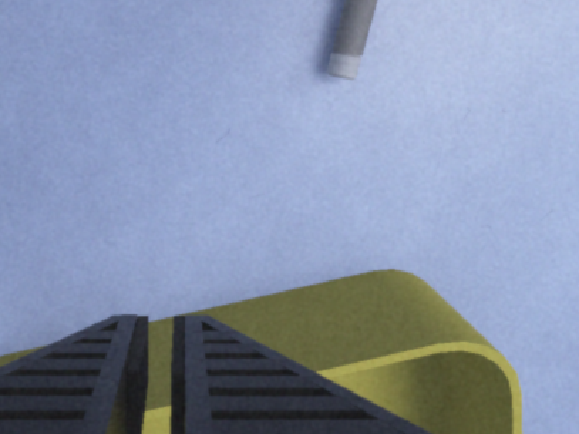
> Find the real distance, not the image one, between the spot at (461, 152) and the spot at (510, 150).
21 mm.
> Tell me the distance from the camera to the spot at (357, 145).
213 mm.
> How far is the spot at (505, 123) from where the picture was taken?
226 mm.
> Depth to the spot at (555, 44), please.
218 mm.
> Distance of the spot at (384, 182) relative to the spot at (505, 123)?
53 mm.
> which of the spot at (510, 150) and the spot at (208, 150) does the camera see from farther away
The spot at (510, 150).
